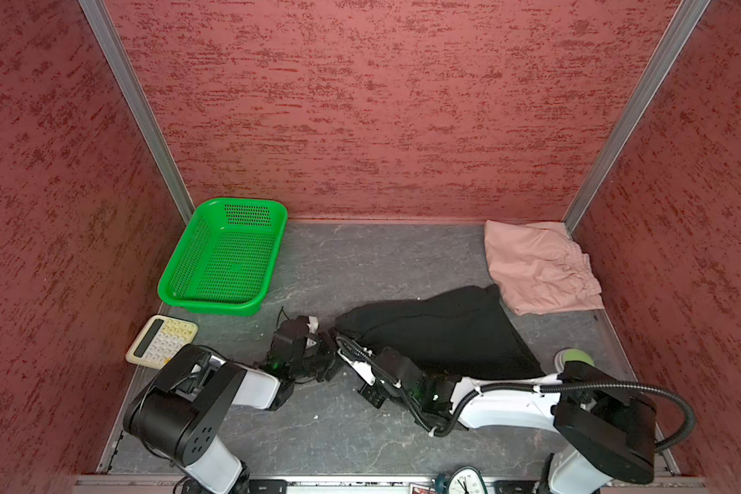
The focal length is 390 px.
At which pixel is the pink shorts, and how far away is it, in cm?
(534, 267), 108.7 cm
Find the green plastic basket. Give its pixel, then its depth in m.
(225, 258), 1.136 m
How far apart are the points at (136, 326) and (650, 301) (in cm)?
124.6
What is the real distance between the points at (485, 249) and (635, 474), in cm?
74.9
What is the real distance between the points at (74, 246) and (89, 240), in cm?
4.8
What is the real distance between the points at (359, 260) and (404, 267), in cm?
13.2
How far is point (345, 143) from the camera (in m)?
1.043
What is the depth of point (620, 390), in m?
0.480
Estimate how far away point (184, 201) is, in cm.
117.9
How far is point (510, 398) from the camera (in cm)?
53.5
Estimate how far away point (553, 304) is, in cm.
100.3
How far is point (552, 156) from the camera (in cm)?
108.7
